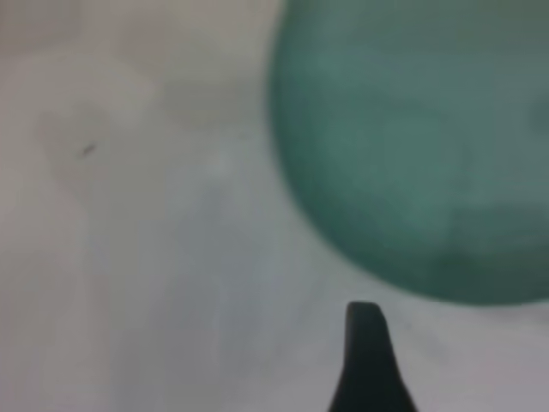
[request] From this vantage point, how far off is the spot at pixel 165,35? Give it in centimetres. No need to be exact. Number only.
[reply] 31
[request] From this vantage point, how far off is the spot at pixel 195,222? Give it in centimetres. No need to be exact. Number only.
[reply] 31
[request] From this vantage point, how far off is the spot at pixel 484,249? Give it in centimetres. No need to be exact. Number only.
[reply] 25
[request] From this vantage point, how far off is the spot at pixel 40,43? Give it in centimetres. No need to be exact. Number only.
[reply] 35
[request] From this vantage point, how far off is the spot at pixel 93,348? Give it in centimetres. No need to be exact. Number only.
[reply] 36
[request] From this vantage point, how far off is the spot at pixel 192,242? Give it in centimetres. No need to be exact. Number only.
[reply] 32
